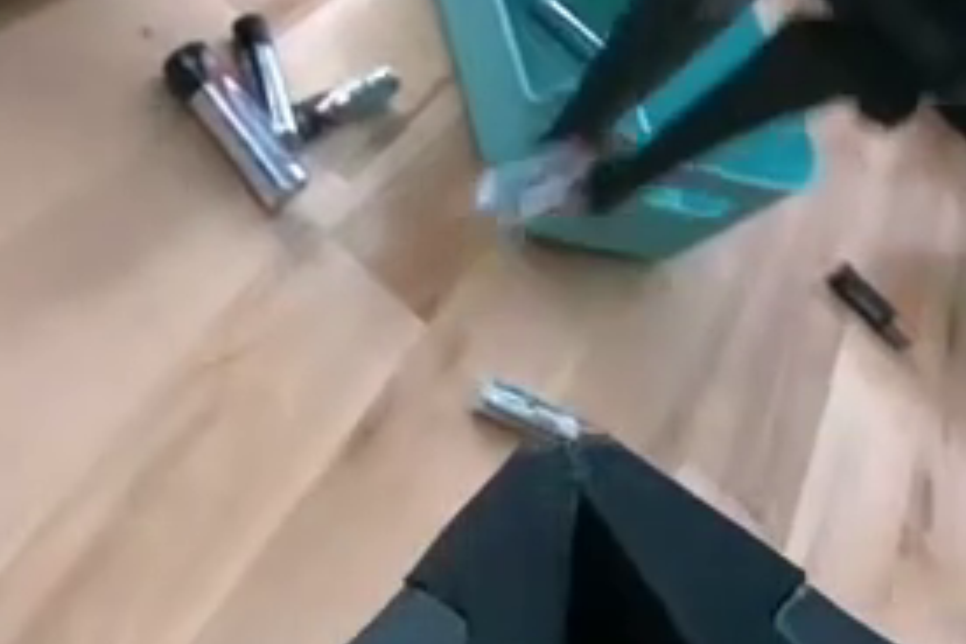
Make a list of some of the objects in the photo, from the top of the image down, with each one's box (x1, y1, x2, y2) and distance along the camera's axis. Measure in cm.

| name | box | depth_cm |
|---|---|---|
| battery | [231, 14, 301, 147] | 32.6 |
| battery | [164, 42, 308, 214] | 30.8 |
| battery | [294, 66, 402, 144] | 34.9 |
| battery | [826, 262, 910, 350] | 45.1 |

